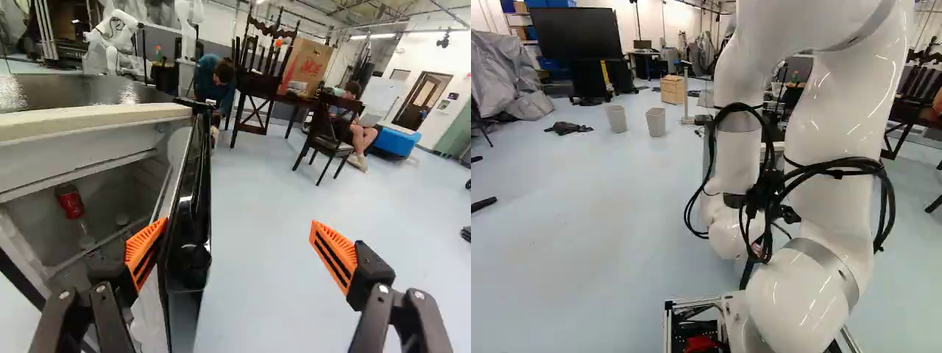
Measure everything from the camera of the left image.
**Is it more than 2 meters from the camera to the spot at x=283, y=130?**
Yes

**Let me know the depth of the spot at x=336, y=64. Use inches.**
Approx. 253.2 inches

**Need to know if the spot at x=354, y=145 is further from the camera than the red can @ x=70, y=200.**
Yes

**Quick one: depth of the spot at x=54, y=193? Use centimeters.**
Approx. 52.1 centimeters

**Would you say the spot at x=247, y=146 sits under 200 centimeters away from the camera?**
No

